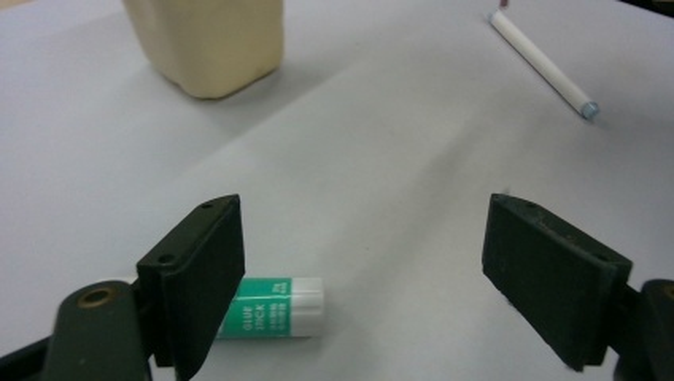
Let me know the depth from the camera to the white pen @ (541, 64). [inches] 11.7 in.
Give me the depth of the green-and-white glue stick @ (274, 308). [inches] 5.6 in.
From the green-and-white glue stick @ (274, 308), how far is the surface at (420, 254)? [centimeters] 8.7 cm.
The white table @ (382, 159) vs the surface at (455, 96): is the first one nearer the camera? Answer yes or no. Yes.
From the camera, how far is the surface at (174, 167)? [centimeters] 20.9 cm.
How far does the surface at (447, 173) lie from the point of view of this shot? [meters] 0.226 m.
